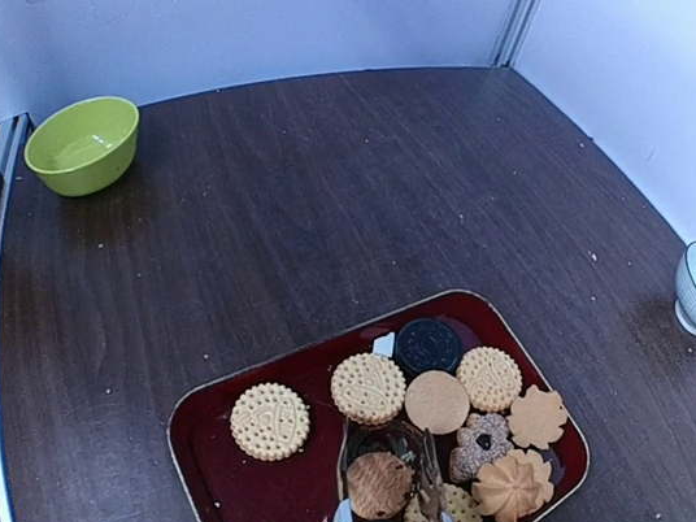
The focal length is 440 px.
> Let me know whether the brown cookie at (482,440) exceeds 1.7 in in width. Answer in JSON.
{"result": false}
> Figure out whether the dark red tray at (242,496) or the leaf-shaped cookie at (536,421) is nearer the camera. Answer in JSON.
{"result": "dark red tray"}
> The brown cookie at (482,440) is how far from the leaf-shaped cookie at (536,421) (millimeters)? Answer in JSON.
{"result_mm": 40}
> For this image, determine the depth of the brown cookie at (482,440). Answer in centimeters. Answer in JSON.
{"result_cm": 27.3}
